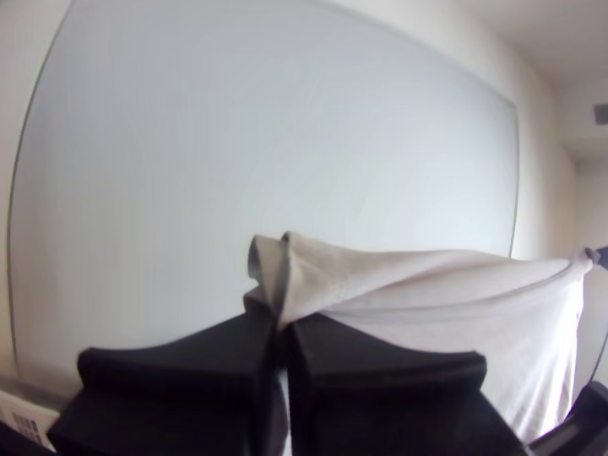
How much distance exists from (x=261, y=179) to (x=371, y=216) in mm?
329

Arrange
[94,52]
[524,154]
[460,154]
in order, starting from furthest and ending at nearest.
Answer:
1. [524,154]
2. [460,154]
3. [94,52]

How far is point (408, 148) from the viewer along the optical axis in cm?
84.4

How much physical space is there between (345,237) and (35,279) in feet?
3.042

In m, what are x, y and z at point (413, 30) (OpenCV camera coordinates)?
(0.417, -0.721, 0.837)

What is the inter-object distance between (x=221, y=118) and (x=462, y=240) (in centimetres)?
87.5

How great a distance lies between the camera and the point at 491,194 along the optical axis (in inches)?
38.18

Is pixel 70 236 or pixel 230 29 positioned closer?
pixel 70 236

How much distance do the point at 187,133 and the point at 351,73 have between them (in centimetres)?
50.7

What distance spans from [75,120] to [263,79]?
540 mm

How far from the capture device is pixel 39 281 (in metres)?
0.567

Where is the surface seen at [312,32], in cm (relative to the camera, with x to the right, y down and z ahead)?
(3.6, -59.0, 73.9)

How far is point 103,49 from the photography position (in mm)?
570

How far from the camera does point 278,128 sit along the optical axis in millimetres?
732

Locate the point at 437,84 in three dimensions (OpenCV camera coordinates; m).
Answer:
(0.482, -0.506, 0.871)

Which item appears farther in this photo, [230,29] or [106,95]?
[230,29]

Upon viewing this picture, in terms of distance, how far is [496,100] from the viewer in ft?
3.189

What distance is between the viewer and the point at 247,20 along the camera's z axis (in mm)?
682

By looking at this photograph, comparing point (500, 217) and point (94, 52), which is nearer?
point (94, 52)

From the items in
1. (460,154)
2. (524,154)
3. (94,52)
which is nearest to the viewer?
(94,52)

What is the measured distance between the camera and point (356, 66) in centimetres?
78.3

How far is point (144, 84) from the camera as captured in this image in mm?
623

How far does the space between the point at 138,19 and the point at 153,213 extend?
1.963ft
